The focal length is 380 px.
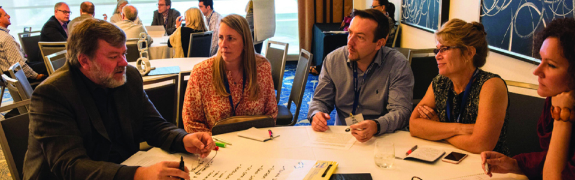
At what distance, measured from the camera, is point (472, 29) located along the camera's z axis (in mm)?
1767

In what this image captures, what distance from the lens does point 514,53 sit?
278cm

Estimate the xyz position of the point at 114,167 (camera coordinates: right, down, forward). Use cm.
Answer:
(-63, 28, 137)

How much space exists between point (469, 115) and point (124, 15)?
17.6 ft

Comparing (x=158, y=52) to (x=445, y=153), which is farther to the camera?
(x=158, y=52)

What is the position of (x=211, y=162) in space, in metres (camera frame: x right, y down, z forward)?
(-0.30, 0.29, 1.53)

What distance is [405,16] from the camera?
554 centimetres

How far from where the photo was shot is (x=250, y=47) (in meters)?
2.40

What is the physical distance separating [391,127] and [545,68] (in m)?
0.76

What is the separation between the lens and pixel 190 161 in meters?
1.57

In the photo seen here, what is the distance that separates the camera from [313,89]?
5.82 metres

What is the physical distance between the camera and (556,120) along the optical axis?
126cm

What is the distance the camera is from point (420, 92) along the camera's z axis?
3.28m

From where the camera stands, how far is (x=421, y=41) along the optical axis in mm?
4879

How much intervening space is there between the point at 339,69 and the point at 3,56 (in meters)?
4.49

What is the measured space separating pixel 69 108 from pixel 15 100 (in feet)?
6.13

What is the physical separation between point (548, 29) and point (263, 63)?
158cm

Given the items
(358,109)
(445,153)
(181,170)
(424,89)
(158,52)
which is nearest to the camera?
(181,170)

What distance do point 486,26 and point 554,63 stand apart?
219 cm

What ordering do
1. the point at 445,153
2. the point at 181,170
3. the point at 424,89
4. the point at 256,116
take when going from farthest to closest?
1. the point at 424,89
2. the point at 256,116
3. the point at 445,153
4. the point at 181,170

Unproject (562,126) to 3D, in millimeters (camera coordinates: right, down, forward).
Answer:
(895, 118, 1241)

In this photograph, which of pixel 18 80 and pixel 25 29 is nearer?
pixel 18 80

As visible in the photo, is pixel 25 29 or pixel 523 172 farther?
pixel 25 29
